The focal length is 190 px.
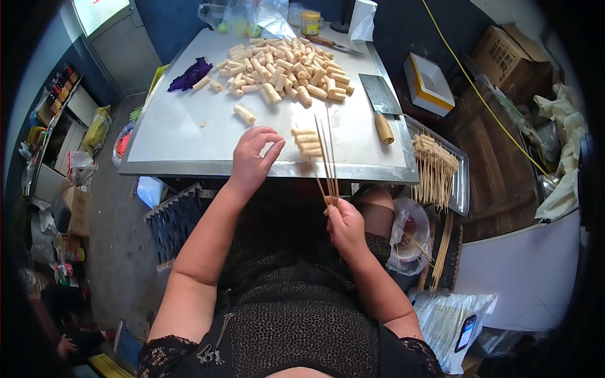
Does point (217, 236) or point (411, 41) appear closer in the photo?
point (217, 236)

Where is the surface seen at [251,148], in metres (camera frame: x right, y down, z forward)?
(-0.082, -0.058, 0.317)

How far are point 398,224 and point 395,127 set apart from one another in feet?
1.281

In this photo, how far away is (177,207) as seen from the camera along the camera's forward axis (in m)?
0.615

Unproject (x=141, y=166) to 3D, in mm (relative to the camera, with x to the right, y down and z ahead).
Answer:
(-449, -45, 415)

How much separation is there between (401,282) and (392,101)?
0.854 metres

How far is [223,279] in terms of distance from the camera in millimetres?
400

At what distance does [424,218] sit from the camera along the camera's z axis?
0.683 meters

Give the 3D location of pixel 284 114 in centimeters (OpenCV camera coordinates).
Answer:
(-3.8, -17.5, 47.5)

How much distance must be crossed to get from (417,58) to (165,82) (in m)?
1.314

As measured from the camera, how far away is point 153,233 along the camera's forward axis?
1.852 feet

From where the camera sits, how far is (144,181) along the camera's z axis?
634 millimetres

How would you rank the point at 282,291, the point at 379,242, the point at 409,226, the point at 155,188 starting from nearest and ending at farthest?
the point at 282,291 → the point at 379,242 → the point at 155,188 → the point at 409,226

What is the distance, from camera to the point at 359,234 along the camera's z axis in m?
0.321

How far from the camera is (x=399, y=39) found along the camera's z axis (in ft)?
2.447

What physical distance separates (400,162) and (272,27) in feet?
2.220

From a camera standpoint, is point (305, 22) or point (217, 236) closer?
point (217, 236)

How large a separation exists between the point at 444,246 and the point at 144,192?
130.1 centimetres

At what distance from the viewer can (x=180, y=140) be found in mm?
442

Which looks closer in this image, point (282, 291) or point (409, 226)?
point (282, 291)

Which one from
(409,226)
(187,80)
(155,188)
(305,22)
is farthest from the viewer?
(409,226)

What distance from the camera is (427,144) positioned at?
0.598 m

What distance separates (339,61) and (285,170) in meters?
0.457
